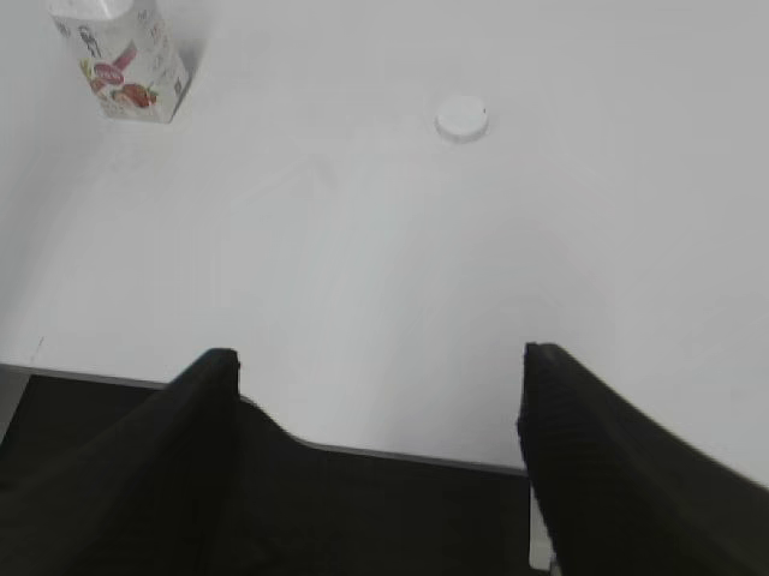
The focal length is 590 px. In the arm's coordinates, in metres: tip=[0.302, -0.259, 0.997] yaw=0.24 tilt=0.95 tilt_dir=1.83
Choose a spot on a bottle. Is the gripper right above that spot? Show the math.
Bottle: pixel (121, 52)
Where the gripper would land: (388, 526)
Error right in the picture ≈ -0.178 m
Error up in the picture ≈ 0.297 m
Picture right, in the arm's axes = (cos(yaw), sin(yaw)) = (cos(0.24), sin(0.24)) = (0.971, 0.238)
Picture up, in the arm's axes = (-sin(yaw), cos(yaw)) = (-0.238, 0.971)
Move = error right × picture right + error up × picture up = -0.178 × (0.971, 0.238) + 0.297 × (-0.238, 0.971) = (-0.244, 0.246) m
New position = tip + move = (0.302, -0.259) + (-0.244, 0.246) = (0.058, -0.013) m
Length of the move = √((-0.244)² + 0.246²) = 0.346 m
Lined up (within 0.02 m)? 0.346 ≥ 0.02, so no
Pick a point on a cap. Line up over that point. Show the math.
Cap: pixel (462, 120)
Where the gripper would land: (388, 526)
Error right in the picture ≈ 0.060 m
Error up in the picture ≈ 0.279 m
Picture right, in the arm's axes = (cos(yaw), sin(yaw)) = (cos(0.24), sin(0.24)) = (0.971, 0.238)
Picture up, in the arm's axes = (-sin(yaw), cos(yaw)) = (-0.238, 0.971)
Move = error right × picture right + error up × picture up = 0.060 × (0.971, 0.238) + 0.279 × (-0.238, 0.971) = (-0.008, 0.285) m
New position = tip + move = (0.302, -0.259) + (-0.008, 0.285) = (0.294, 0.026) m
Length of the move = √((-0.008)² + 0.285²) = 0.285 m
Lined up already (within 0.02 m)? 0.285 ≥ 0.02, so no
